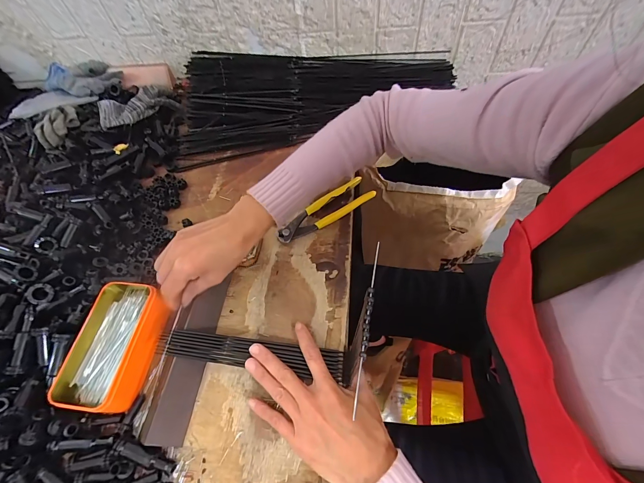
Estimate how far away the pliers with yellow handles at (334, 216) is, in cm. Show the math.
Edge pixels: (285, 243), (372, 190)
Physical size ≈ 16.0 cm
Size in the image = sqrt((372 - 285)^2 + (243 - 190)^2) = 102 px
Focal length ≈ 300 px
Depth = focal length * physical size / size in the image = 300 * 16.0 / 102 = 47.1 cm
